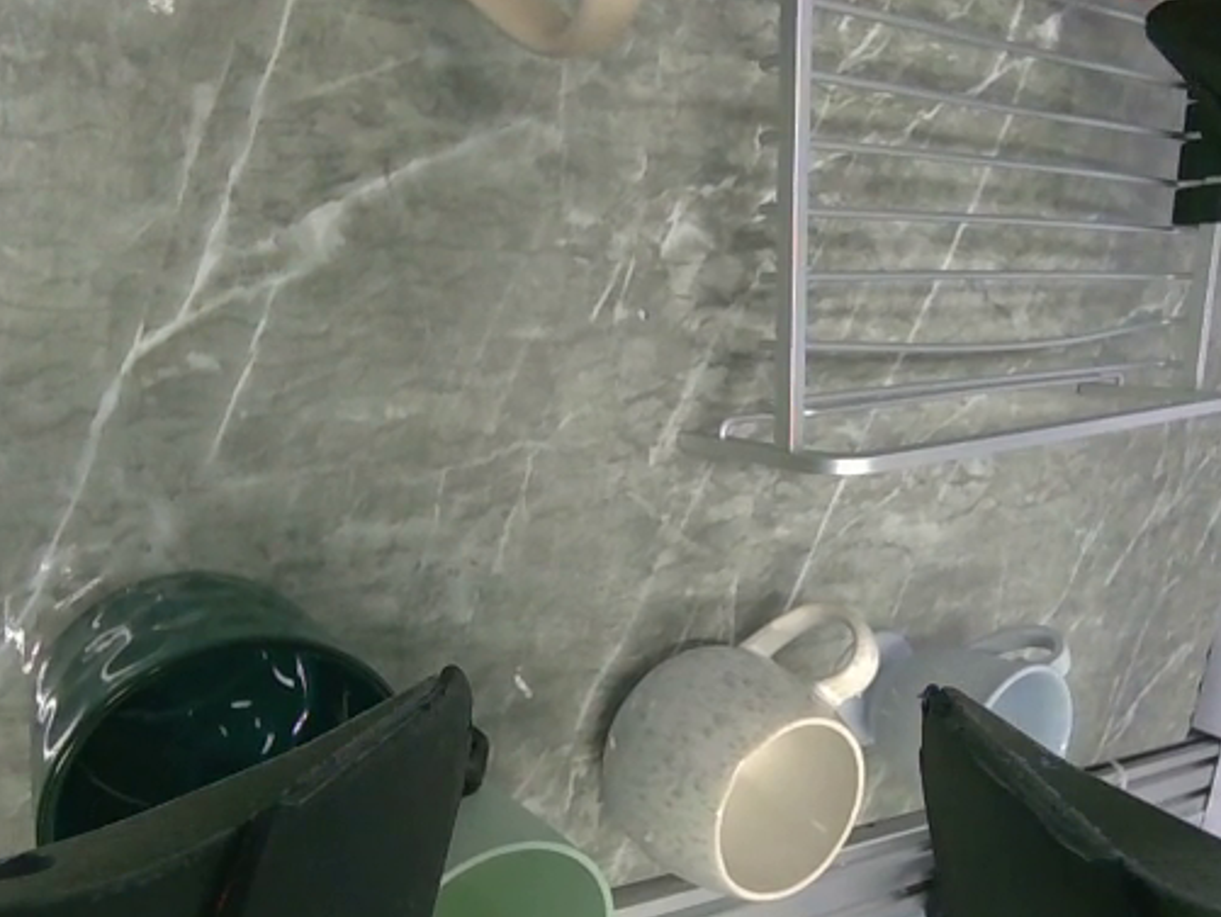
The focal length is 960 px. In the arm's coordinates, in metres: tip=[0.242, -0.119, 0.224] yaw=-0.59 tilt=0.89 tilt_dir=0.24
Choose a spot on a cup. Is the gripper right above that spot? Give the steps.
Cup: pixel (730, 762)
Going straight down, the gripper lands at: (298, 499)
Gap right in the image ≈ 0.118 m
Gap up in the image ≈ -0.098 m
Image right, in the arm's axes = (cos(yaw), sin(yaw)) = (cos(-0.59), sin(-0.59)) = (0.831, -0.556)
Image up, in the arm's axes = (-sin(yaw), cos(yaw)) = (0.556, 0.831)
Move = gap right · image right + gap up · image up = 0.118 · (0.831, -0.556) + (-0.098) · (0.556, 0.831) = (0.044, -0.147) m
Goal = tip + move = (0.242, -0.119) + (0.044, -0.147) = (0.286, -0.266) m
Length of the move = √(0.044² + (-0.147)²) = 0.153 m
Lined up (within 0.02 m)? 0.153 ≥ 0.02, so no
